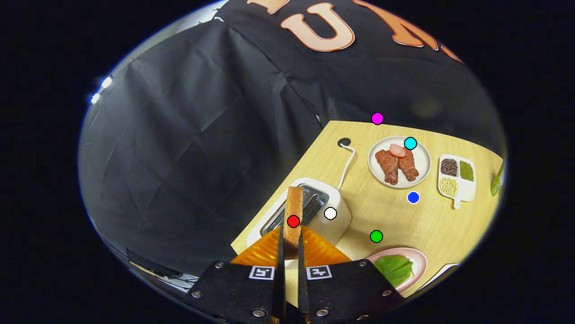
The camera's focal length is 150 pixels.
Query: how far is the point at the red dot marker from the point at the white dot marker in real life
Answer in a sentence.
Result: Going straight from the point at the white dot marker to the point at the red dot marker covers 12.3cm.
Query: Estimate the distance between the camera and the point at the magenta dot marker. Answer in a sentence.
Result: The distance between the camera and the point at the magenta dot marker comes out to 65.3cm.
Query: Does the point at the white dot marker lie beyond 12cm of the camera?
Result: yep
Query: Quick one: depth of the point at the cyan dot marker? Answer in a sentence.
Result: From the lens, the point at the cyan dot marker is about 36.6cm away.
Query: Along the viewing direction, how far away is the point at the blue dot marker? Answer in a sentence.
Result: The range from the camera to the point at the blue dot marker is 28.6cm.
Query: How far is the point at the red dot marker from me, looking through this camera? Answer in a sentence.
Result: The point at the red dot marker is at a depth of 13.4cm.
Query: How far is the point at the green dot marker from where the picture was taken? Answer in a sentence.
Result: Seen from the camera, the point at the green dot marker lies at a depth of 28.5cm.
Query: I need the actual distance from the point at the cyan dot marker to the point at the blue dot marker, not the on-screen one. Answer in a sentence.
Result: From the point at the cyan dot marker to the point at the blue dot marker it is 21.0cm.
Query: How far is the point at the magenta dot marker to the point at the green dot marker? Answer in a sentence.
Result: The actual distance between the point at the magenta dot marker and the point at the green dot marker is close to 66.5cm.
